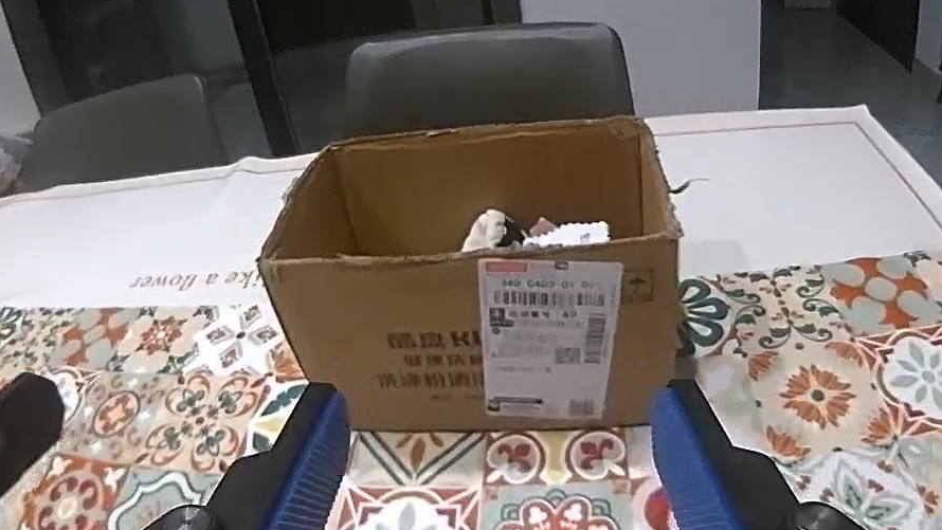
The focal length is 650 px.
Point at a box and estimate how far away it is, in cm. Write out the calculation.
Pixel: (368, 274)
Edges: (269, 293), (676, 267)
Apparent span = √((676 − 269)² + (293 − 267)²) = 408 px
Physical span ≈ 22.5 cm
Distance from the camera = focal length × physical span ÷ apparent span = 650 × 22.5 ÷ 408 = 35.8 cm
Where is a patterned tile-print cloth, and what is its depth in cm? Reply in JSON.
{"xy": [886, 379], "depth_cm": 39.2}
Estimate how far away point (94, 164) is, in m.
0.872
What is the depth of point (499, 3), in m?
1.503
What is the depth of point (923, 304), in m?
0.443
